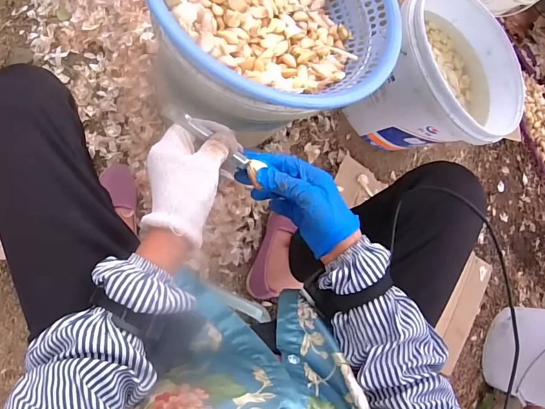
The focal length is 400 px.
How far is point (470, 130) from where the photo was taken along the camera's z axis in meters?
0.64

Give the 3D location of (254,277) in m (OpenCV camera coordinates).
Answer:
(-0.035, 0.144, 0.775)

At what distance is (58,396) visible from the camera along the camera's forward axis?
0.863ft

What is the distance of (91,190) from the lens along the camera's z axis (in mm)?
369

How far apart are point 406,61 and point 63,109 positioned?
0.55m

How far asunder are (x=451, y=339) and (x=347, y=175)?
1.787 feet

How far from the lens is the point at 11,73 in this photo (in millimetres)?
313

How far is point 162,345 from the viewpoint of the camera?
350 millimetres

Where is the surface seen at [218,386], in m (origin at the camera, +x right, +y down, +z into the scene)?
(-0.043, 0.154, 0.309)

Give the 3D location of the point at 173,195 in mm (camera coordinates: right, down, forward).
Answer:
(-88, -9, 352)

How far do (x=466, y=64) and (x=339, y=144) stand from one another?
1.217ft

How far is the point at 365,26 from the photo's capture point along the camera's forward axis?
0.55m

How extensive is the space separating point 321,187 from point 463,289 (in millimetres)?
828

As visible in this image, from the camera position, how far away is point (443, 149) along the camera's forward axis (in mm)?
1058

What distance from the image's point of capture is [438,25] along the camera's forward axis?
0.79 m

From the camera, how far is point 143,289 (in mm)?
323
